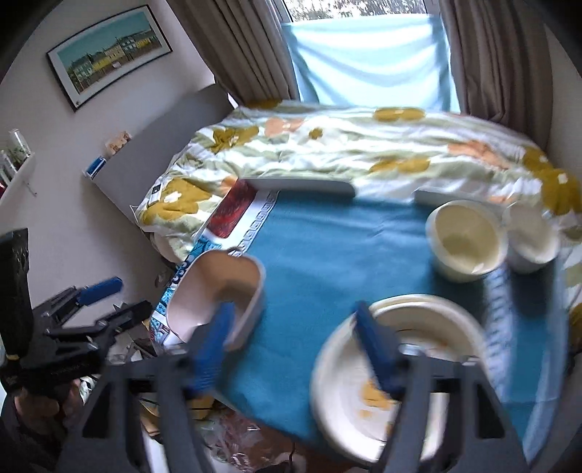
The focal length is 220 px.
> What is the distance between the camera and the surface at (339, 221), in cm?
About 37.1 centimeters.
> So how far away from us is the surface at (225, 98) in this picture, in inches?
Somewhere near 51.0 inches.
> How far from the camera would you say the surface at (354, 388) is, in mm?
I'd estimate 196 millimeters.
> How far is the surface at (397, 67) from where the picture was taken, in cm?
Depth: 90.4 centimeters.
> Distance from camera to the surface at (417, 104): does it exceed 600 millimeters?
yes
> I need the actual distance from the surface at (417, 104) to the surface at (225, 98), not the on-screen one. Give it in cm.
roughly 131.3 centimeters
